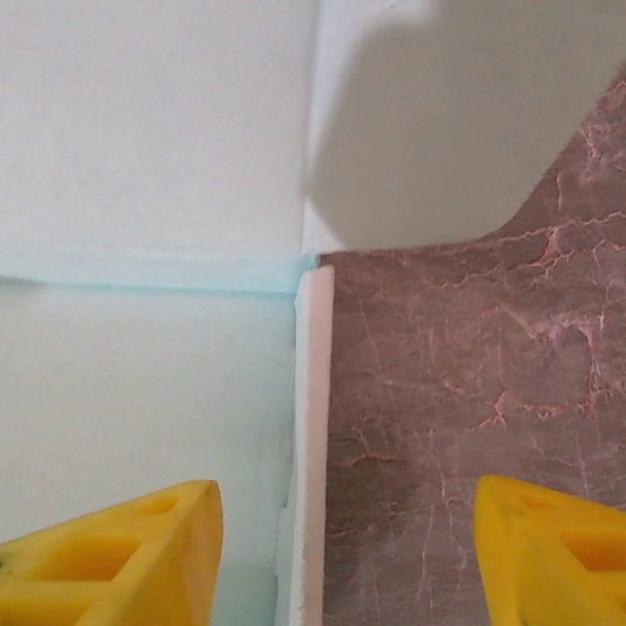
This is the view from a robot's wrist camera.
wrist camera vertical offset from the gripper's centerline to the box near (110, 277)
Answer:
1.6 centimeters up.
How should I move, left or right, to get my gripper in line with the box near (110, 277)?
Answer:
Confirmed: left.
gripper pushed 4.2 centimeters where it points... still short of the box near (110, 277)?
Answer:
Yes.
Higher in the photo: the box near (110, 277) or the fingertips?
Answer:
In the photo, the box near (110, 277) appears higher than the fingertips.
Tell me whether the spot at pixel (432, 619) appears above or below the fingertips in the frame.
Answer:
The spot at pixel (432, 619) appears below the fingertips in the frame.
